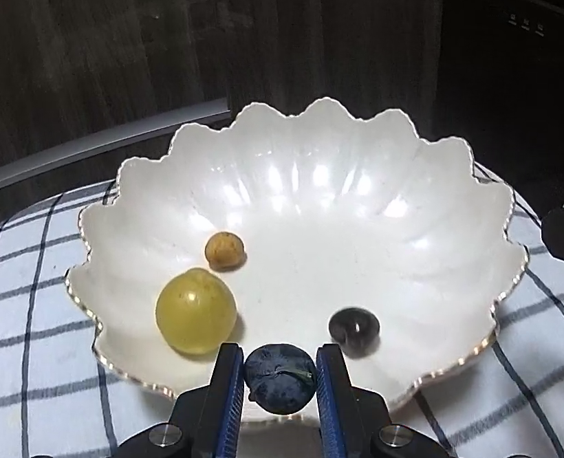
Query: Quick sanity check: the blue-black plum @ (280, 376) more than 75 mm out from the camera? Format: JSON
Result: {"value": true}
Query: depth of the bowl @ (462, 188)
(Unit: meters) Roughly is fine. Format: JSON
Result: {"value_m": 0.28}
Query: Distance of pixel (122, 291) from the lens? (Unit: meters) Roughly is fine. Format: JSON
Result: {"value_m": 0.26}
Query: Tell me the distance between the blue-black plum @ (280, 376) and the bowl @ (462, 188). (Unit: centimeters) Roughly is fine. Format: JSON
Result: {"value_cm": 23}
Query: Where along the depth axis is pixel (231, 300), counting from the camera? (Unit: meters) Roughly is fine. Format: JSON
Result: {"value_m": 0.24}
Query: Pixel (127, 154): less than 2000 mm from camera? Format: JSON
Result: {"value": true}
